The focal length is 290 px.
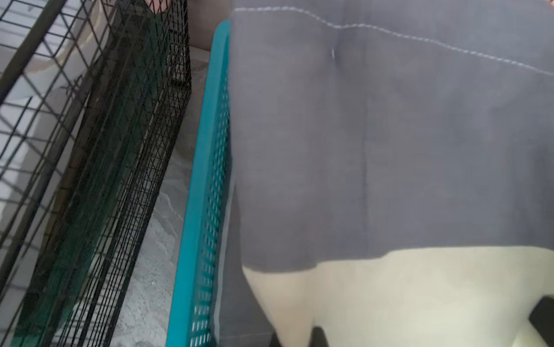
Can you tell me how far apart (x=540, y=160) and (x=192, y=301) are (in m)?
0.232

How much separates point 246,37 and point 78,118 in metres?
0.117

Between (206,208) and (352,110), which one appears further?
(206,208)

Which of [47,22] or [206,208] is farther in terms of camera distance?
[206,208]

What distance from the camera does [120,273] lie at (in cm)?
29.2

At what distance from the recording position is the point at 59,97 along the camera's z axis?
145mm

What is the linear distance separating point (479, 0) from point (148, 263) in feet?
1.095

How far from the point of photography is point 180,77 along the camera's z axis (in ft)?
1.100

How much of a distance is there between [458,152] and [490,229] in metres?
0.037

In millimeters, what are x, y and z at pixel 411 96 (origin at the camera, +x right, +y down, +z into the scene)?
(56, -30, 118)

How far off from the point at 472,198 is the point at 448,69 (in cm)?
5.4

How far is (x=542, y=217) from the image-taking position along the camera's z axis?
0.439 feet

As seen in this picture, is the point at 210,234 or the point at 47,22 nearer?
the point at 47,22

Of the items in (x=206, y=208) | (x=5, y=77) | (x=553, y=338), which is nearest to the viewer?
(x=5, y=77)

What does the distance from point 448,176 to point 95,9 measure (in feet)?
0.609

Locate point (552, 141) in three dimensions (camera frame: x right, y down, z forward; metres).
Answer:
(0.137, -0.015, 0.135)

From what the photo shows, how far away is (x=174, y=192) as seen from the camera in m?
0.348

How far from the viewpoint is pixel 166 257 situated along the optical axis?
322 millimetres

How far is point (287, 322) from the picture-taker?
0.282 ft

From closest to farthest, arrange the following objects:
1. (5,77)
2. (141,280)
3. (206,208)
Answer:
1. (5,77)
2. (206,208)
3. (141,280)

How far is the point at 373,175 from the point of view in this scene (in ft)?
0.375

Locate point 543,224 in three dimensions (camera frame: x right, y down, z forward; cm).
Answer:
(13.0, 2.3, 13.3)

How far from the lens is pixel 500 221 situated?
0.421 ft
